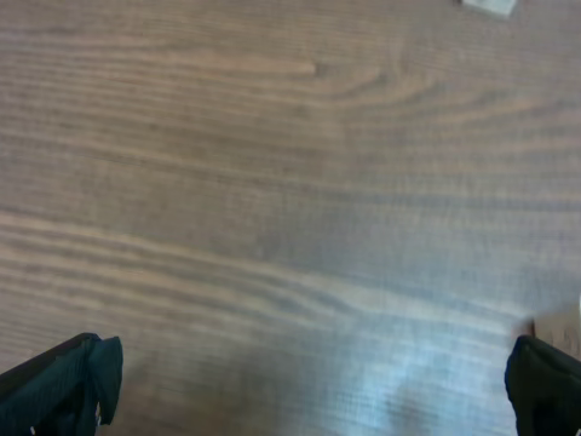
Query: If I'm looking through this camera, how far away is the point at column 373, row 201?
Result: I'd say 174 mm.
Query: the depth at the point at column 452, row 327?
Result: 146 mm from the camera.
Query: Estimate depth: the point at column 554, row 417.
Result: About 78 mm from the camera.
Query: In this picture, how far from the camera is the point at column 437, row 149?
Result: The point at column 437, row 149 sits about 187 mm away.
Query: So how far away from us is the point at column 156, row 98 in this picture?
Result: Roughly 207 mm from the viewpoint.
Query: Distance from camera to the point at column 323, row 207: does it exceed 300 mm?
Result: no
